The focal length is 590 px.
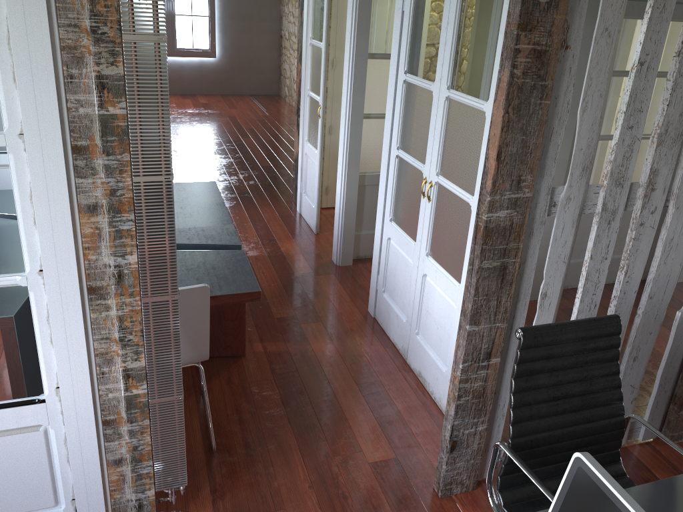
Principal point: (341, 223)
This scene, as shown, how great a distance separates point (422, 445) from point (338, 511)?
1.91 feet

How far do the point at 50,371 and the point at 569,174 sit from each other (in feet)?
6.30

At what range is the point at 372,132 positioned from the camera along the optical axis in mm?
4430

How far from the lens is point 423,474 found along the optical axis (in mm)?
2695

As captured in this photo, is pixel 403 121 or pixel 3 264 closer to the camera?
pixel 3 264

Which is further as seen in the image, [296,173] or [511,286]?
[296,173]

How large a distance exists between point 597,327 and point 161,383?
1.51m

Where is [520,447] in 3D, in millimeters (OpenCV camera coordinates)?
(607, 759, 2001)

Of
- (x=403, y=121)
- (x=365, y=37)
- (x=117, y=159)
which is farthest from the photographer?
(x=365, y=37)

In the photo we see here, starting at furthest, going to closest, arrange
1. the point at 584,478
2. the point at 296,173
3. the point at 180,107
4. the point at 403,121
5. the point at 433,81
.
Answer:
the point at 180,107, the point at 296,173, the point at 403,121, the point at 433,81, the point at 584,478

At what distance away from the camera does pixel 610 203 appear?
7.55ft

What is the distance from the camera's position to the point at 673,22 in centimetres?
491

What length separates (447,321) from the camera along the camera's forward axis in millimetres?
3009

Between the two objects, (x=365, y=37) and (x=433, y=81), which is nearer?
(x=433, y=81)

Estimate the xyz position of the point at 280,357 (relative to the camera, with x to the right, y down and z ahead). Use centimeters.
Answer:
(-36, 79, 347)

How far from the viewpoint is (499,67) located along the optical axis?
1.95 m

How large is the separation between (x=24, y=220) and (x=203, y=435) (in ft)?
5.10

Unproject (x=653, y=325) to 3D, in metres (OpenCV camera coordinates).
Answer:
(1.40, 0.46, 2.66)

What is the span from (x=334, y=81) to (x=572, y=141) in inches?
88.4

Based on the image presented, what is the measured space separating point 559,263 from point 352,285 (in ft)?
7.18

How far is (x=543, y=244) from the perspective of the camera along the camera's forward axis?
163 inches

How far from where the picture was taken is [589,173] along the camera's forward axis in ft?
7.30

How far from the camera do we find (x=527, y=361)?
6.49ft
